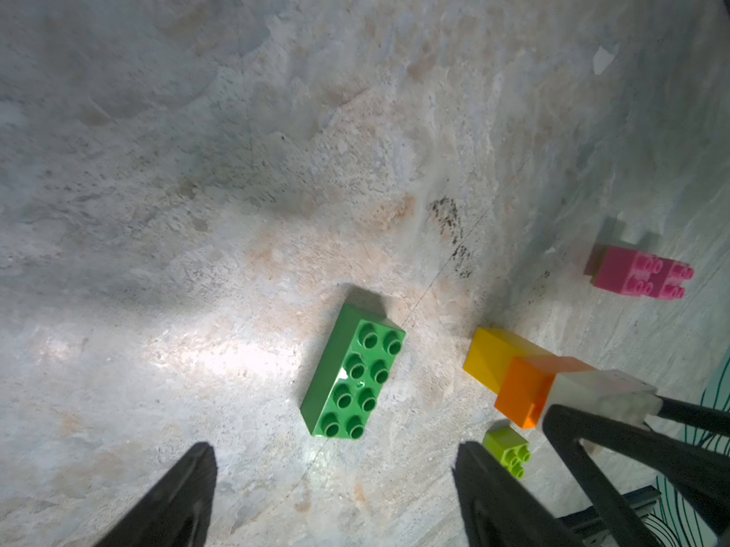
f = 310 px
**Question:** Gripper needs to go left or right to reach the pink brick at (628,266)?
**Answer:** Going by the photo, right.

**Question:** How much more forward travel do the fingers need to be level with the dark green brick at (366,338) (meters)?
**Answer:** Roughly 0.066 m.

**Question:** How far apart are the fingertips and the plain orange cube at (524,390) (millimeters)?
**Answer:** approx 137 mm

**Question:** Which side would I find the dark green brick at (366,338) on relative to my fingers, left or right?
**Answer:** Hmm, right.

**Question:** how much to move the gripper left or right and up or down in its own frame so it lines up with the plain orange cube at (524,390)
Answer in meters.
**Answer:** It's 0.110 m right and 0.046 m down.

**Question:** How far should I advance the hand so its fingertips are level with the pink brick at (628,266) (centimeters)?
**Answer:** The pink brick at (628,266): 14.4 cm.

